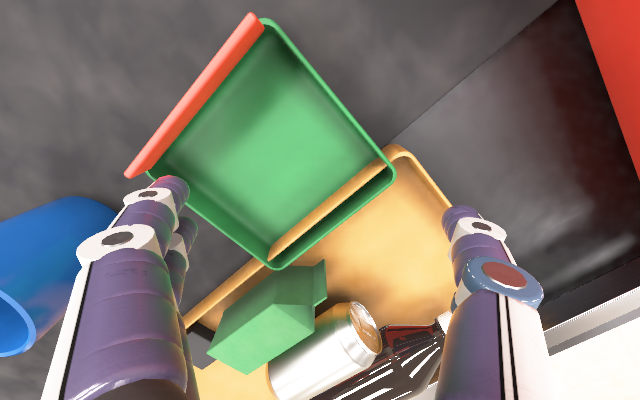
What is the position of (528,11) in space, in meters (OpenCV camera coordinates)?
(0.134, -0.122, 0.154)

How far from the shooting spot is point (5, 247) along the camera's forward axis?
0.141 metres

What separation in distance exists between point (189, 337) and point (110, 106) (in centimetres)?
23.8

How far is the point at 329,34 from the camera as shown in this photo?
0.515ft

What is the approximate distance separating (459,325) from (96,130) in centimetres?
25.2

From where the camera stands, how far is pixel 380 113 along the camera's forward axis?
0.179 meters

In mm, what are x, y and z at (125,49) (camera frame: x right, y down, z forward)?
(-129, -100, 159)

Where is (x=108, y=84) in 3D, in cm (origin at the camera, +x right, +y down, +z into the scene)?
(-14.8, -8.1, 16.7)

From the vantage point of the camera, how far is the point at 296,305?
20.5 centimetres

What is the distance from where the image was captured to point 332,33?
0.157m

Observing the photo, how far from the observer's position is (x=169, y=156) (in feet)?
0.598

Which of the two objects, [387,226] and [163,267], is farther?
[387,226]

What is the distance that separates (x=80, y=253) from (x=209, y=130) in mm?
133

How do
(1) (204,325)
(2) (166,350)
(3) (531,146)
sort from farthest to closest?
(1) (204,325)
(3) (531,146)
(2) (166,350)

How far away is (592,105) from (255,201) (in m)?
0.276

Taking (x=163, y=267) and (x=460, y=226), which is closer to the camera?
(x=163, y=267)

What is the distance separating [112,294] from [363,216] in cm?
18.9

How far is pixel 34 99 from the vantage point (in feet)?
0.559

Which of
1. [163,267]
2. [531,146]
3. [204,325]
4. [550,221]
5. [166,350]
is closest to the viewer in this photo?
[166,350]

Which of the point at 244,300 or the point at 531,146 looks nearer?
the point at 531,146

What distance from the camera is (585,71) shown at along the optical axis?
0.572ft

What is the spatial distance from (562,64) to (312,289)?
0.845ft

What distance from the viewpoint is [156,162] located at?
0.564 feet
